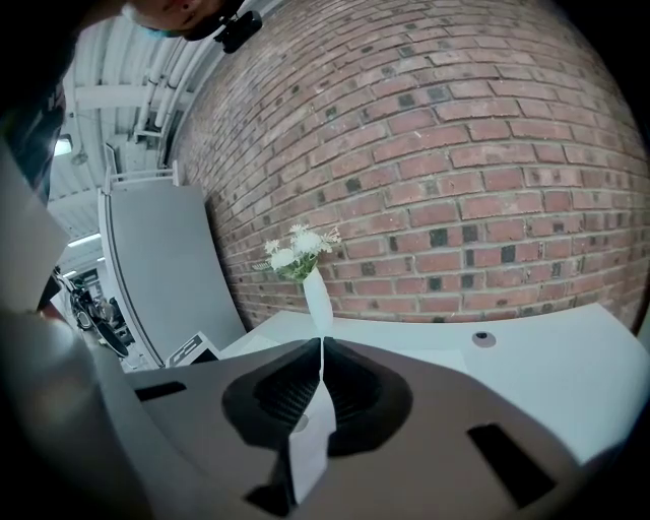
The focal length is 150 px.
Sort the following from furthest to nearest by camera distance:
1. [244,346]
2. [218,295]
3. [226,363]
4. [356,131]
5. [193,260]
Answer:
[218,295] > [193,260] > [244,346] > [356,131] > [226,363]

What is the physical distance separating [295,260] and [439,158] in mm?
415

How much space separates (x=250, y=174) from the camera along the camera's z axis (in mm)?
552

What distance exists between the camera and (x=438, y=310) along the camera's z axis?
1.156 ft

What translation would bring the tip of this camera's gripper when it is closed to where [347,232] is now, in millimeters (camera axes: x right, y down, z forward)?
(74, -138, 321)

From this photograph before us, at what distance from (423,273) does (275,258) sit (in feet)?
1.242

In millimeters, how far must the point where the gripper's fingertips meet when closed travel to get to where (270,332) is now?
503

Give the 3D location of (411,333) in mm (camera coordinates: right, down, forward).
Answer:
(230, 189, 351)

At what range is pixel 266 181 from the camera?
52.1 cm

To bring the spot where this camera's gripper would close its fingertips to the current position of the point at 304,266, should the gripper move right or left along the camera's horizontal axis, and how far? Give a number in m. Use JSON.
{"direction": "left", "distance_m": 0.048}

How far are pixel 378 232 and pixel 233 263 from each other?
2.613ft

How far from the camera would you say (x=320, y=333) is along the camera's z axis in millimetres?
457

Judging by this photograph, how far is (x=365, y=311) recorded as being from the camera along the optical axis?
47.0 centimetres

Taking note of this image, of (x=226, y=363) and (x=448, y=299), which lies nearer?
(x=226, y=363)

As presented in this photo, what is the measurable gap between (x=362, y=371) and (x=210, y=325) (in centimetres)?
91.5

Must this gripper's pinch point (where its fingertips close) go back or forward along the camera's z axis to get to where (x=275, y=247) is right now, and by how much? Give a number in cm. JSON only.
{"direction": "forward", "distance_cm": 29.8}

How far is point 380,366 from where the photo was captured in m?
0.063

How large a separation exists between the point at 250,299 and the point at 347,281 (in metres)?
0.626

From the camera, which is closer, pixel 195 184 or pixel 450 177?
pixel 450 177

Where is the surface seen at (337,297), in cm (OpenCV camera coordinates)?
(4.5, 11.9, 50.9)

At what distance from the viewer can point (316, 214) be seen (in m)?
0.461

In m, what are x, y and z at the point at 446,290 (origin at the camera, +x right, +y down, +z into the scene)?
(0.315, 0.075, 0.332)

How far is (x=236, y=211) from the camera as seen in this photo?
665mm

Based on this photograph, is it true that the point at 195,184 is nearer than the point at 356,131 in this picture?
No

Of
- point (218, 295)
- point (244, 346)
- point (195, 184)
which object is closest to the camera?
point (244, 346)

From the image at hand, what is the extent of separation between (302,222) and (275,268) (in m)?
0.193

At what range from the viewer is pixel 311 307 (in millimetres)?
476
